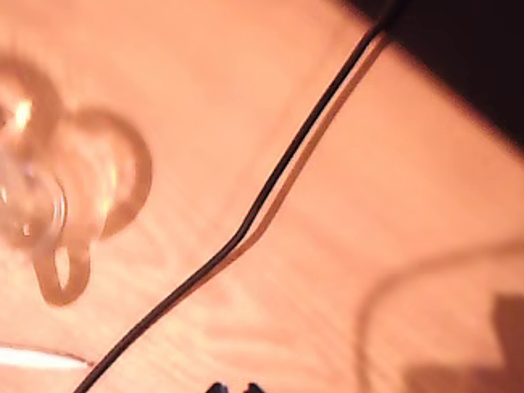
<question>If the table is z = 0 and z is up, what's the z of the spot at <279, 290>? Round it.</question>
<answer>0 cm</answer>
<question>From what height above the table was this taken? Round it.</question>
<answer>34 cm</answer>
